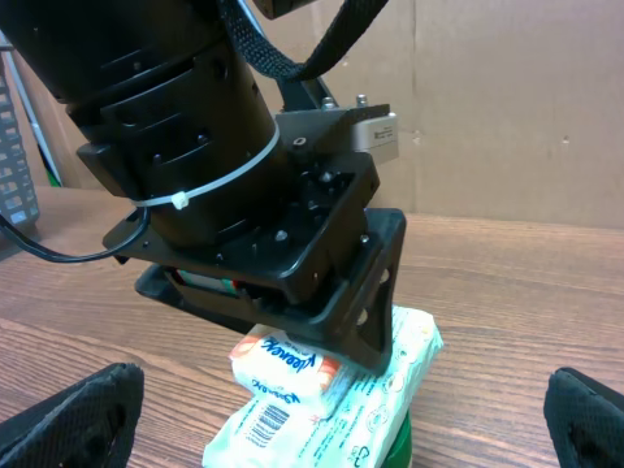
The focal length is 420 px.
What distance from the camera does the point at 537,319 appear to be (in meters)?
0.383

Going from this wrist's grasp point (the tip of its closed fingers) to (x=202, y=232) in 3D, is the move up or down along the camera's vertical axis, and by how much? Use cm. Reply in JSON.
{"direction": "up", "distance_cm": 3.5}

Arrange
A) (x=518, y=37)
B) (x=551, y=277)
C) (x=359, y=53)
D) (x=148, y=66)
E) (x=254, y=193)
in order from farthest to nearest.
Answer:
(x=359, y=53) > (x=518, y=37) > (x=551, y=277) > (x=254, y=193) > (x=148, y=66)

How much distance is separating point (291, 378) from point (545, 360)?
10.50 inches

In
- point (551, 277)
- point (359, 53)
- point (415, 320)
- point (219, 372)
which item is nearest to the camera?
point (415, 320)

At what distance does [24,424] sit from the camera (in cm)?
6.9

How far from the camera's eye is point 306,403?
0.170 metres

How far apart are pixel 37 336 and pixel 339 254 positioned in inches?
17.33

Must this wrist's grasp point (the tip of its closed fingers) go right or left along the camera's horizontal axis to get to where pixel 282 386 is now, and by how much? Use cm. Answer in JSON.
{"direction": "left", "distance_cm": 1.9}

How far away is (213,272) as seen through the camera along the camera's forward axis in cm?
14.1

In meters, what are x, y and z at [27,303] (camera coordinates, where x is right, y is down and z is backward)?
(-0.333, 0.082, -0.522)

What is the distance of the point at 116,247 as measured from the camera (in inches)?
6.71

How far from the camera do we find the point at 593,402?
7.3cm

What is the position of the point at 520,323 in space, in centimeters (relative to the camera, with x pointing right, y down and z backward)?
(19.6, 8.4, -38.0)

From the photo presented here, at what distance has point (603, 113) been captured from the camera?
0.475 meters

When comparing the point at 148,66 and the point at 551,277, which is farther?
the point at 551,277

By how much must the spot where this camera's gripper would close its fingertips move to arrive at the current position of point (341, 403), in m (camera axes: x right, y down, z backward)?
(0.006, 0.040, -0.090)

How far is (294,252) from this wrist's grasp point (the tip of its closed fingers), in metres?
0.048

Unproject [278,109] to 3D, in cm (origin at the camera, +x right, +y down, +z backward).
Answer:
(-5.1, -19.6, -67.1)

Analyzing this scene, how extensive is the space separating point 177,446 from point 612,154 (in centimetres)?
55.9

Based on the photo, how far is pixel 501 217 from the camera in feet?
1.919

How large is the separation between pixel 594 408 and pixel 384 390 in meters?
0.125

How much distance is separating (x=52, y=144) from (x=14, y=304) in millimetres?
661

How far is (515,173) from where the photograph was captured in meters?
0.550

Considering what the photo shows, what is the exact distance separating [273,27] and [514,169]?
39.8 centimetres

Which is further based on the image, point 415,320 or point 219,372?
point 219,372
